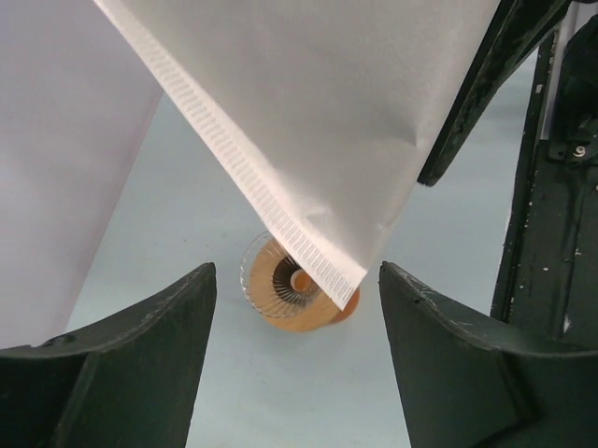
How should I move, left or right, to get my gripper in line with the dripper @ (279, 286)? Tell me briefly. -> In the photo, the dripper @ (279, 286) is found to the left of the gripper.
Let me know the depth of the dripper @ (279, 286). I need it in inches. Tell me briefly. -> The distance between the lens and the dripper @ (279, 286) is 17.0 inches.
